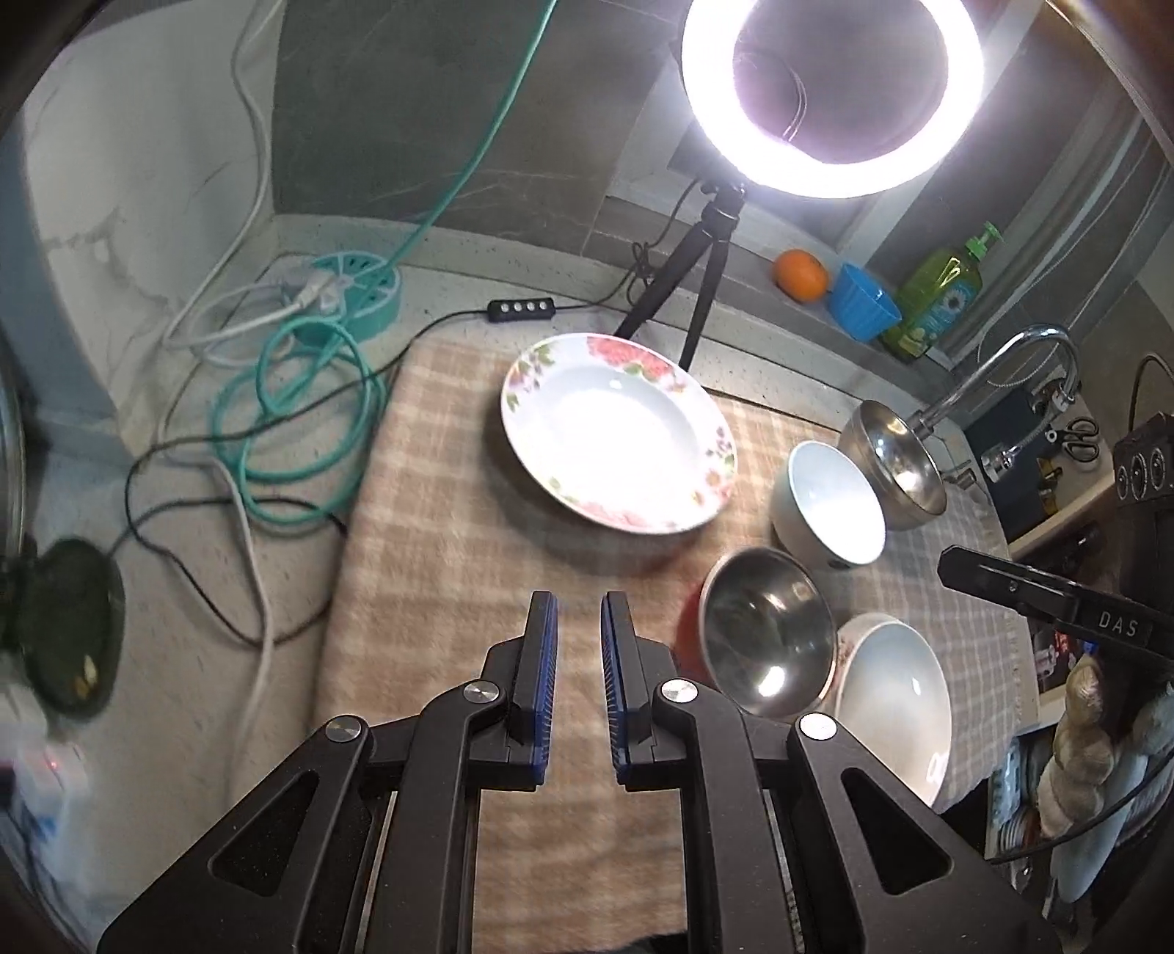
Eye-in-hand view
[request] Depth estimate for the flatter flowered plate at (609, 425), please. In cm, please. Number only.
[reply] 34.5
[request] Ignore everything else; how wide is the flatter flowered plate at (609, 425) in cm? Number only.
[reply] 17.7
[request] Say how far the flatter flowered plate at (609, 425) is from the large steel bowl at (902, 492). In cm, please. Number only.
[reply] 27.2
[request] What's the distance to the large steel bowl at (902, 492) from the camera position in cm? Number only.
[reply] 32.9
